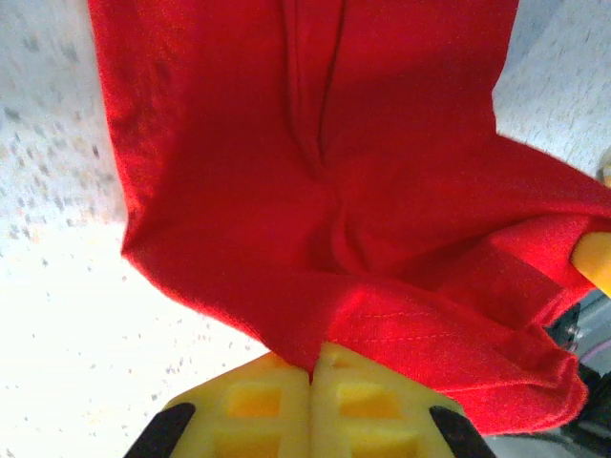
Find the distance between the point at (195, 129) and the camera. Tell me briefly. 17.0 cm.
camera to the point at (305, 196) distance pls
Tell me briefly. The camera is 19.8 cm from the point at (305, 196).
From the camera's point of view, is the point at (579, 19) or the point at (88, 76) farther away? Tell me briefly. The point at (579, 19).
